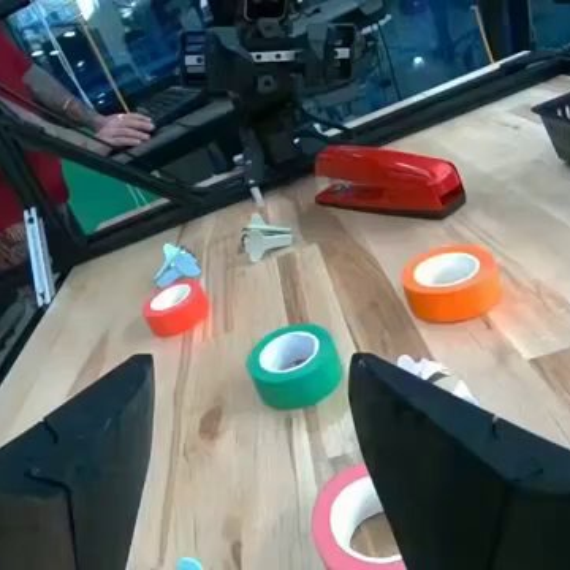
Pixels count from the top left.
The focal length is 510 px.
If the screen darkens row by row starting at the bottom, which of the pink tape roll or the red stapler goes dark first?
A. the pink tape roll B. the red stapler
A
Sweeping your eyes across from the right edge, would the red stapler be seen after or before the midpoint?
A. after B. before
B
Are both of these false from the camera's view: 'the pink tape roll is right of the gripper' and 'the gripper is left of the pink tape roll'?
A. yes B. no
B
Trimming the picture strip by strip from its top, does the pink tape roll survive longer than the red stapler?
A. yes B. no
A
